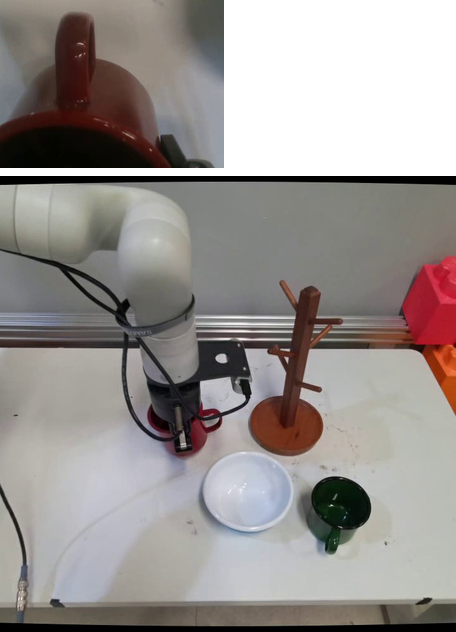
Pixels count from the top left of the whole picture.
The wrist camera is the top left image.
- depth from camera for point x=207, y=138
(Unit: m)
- 0.254m
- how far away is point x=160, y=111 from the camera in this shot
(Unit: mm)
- 251mm
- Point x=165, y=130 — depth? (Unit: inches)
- 10.0in
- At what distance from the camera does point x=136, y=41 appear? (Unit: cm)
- 24.1cm
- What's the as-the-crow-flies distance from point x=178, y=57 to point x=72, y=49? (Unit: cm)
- 12.4cm
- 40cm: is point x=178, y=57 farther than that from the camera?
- no
